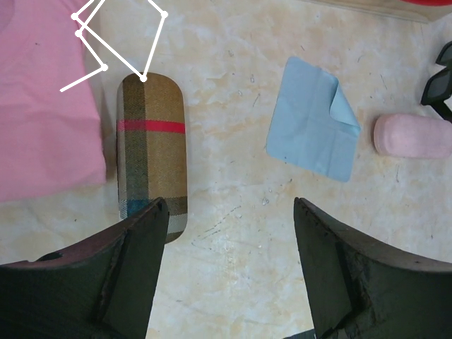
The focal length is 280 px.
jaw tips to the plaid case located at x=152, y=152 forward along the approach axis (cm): 8.5
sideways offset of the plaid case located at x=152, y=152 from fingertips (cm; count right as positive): -6.9
